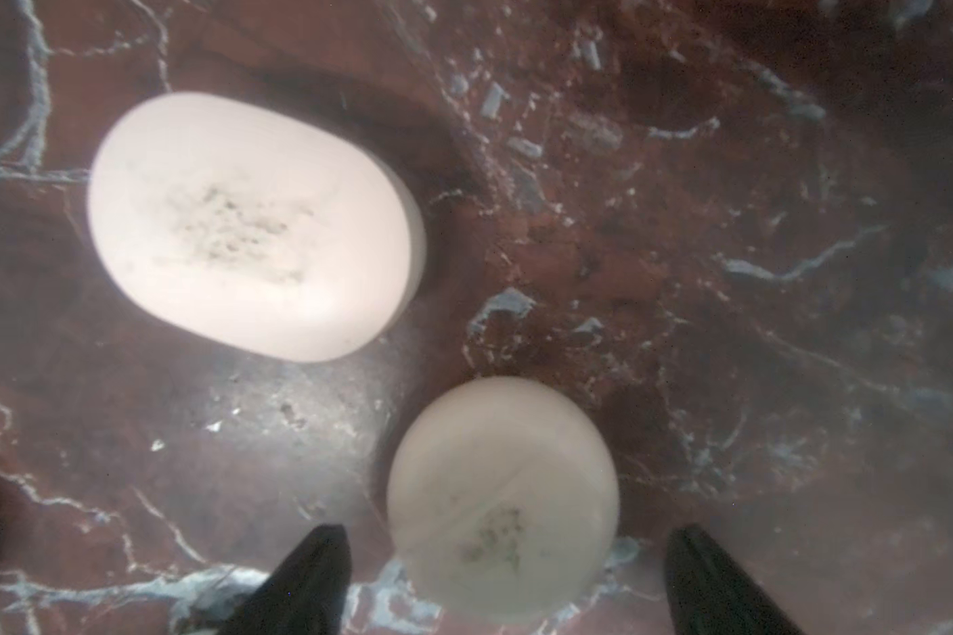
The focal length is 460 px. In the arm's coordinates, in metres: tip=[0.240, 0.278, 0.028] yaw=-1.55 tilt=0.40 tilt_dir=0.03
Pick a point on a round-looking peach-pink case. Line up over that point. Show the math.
Round-looking peach-pink case: pixel (501, 499)
Going straight down, the gripper lands at: (506, 547)
Gap right in the image ≈ -0.001 m
Gap up in the image ≈ 0.012 m
Image right, in the arm's axes = (cos(yaw), sin(yaw)) = (cos(-1.55), sin(-1.55)) = (0.021, -1.000)
Image up, in the arm's axes = (-sin(yaw), cos(yaw)) = (1.000, 0.021)
Move = gap right × image right + gap up × image up = -0.001 × (0.021, -1.000) + 0.012 × (1.000, 0.021) = (0.012, 0.001) m
New position = tip + move = (0.240, 0.278) + (0.012, 0.001) = (0.252, 0.279) m
Length of the move = √(0.012² + 0.001²) = 0.012 m
Lined up to begin with (within 0.02 m)? 0.012 < 0.02, so yes
